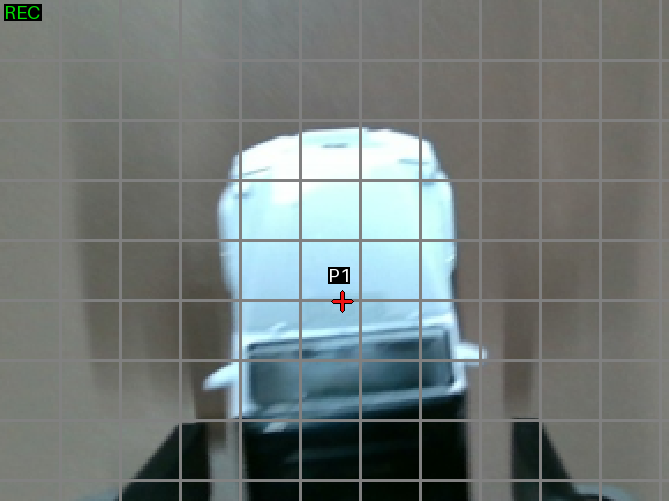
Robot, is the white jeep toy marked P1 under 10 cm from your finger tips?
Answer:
Yes
